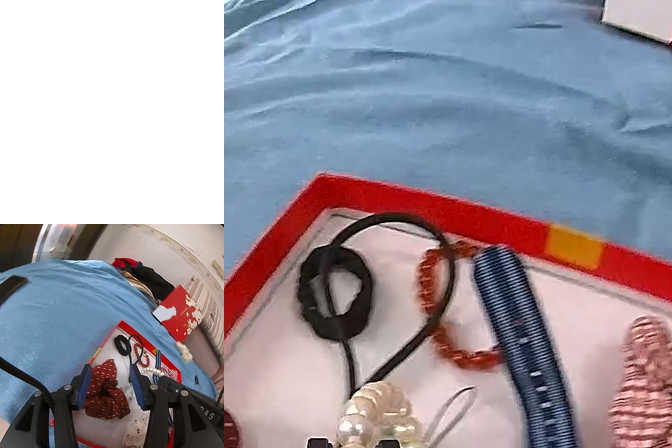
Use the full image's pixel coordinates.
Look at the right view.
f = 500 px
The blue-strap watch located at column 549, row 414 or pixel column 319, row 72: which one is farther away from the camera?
pixel column 319, row 72
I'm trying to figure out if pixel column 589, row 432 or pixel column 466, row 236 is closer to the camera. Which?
pixel column 589, row 432
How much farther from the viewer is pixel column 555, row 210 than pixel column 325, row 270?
3.6 cm
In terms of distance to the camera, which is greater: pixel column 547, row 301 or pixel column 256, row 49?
pixel column 256, row 49
